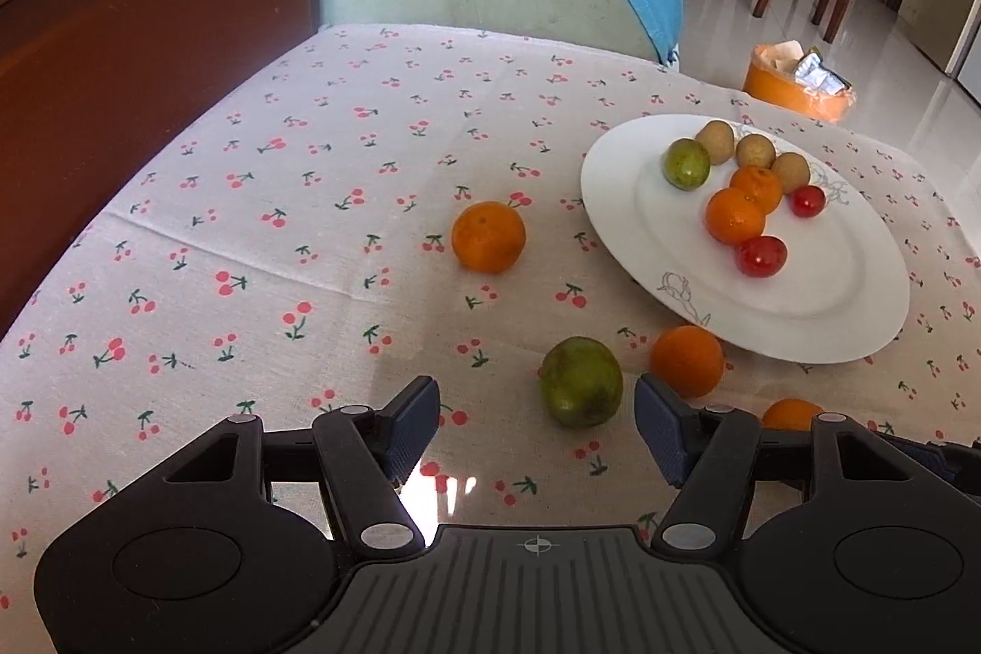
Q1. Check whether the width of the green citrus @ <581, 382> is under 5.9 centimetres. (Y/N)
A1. Y

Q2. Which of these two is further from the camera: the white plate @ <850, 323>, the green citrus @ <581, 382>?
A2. the white plate

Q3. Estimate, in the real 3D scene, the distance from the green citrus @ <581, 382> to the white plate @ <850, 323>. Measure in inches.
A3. approximately 5.9 inches

